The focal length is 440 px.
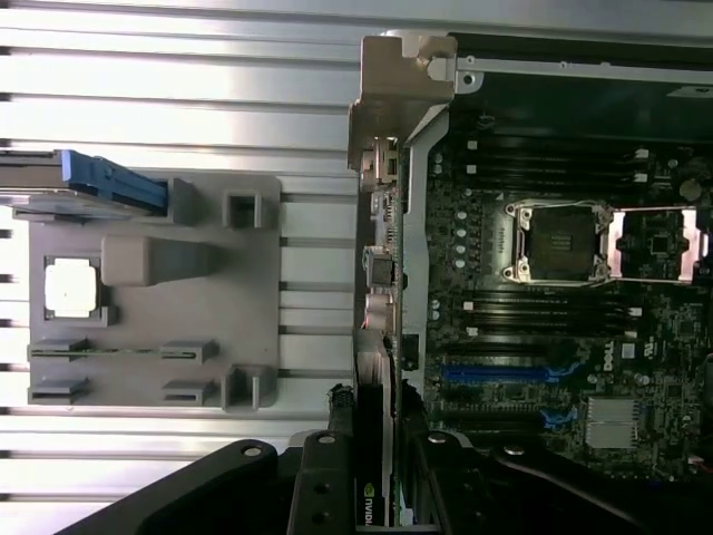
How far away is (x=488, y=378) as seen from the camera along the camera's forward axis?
1.266 ft

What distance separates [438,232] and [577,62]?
0.572 feet

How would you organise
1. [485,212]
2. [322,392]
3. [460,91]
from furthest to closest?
[322,392] > [485,212] > [460,91]

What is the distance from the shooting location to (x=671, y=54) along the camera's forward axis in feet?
0.760

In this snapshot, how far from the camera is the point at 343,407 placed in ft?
0.440

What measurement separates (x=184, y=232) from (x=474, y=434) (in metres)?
0.312

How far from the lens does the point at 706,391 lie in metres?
0.397

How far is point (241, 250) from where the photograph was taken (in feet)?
1.279

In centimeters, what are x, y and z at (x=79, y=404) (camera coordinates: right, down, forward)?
(-24.5, 11.7, 38.6)

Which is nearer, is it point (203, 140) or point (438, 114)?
point (438, 114)

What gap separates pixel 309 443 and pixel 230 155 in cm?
33.8

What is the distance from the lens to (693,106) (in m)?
0.296

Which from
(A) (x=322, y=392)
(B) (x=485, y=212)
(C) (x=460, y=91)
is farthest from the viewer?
(A) (x=322, y=392)

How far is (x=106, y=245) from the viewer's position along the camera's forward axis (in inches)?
9.75

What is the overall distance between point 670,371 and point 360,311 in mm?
287

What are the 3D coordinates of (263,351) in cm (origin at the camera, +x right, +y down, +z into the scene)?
(-8.3, 7.1, 39.5)

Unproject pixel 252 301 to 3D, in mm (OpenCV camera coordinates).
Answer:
(-92, 26, 393)

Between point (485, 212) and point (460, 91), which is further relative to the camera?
point (485, 212)

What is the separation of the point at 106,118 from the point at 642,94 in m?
0.421

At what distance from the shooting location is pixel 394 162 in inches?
5.71

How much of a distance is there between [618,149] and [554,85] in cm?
17.4

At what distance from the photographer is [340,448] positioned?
10.1cm

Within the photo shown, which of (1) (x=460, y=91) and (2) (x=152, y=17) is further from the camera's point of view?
(2) (x=152, y=17)
